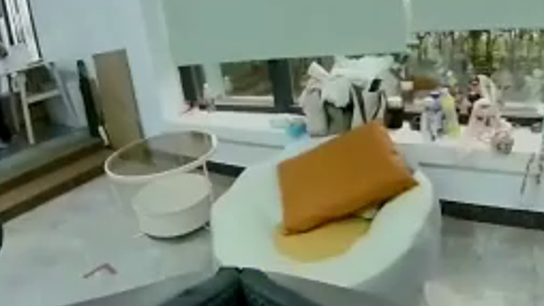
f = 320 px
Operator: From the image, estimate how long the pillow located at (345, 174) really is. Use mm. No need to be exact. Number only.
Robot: 517
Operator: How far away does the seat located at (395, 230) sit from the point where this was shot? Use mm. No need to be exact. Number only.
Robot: 967
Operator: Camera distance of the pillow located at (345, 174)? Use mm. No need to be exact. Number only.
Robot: 1228
